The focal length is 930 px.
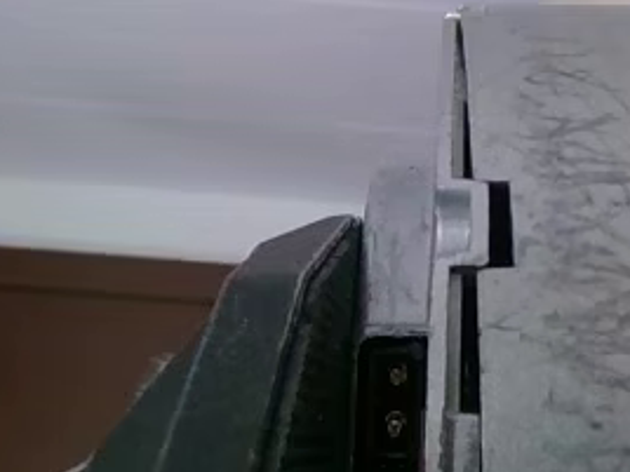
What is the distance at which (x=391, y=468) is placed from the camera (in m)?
0.085

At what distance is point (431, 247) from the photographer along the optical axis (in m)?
0.083

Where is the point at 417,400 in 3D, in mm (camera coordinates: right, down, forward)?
(9, 15, 85)

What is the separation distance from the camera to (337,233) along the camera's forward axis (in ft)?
0.301

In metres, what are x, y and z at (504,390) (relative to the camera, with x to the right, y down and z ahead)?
(0.015, 0.012, 0.074)

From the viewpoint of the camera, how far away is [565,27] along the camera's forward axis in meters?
0.102

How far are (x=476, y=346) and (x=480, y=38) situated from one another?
0.038 meters

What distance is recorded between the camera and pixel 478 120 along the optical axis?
91 millimetres

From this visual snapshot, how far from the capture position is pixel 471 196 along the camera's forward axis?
8.4 centimetres

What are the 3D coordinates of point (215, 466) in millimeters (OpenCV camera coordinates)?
(-6, 15, 66)

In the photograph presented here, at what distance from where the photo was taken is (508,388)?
74 millimetres

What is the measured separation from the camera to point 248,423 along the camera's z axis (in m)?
0.067

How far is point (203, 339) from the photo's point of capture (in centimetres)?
7.6
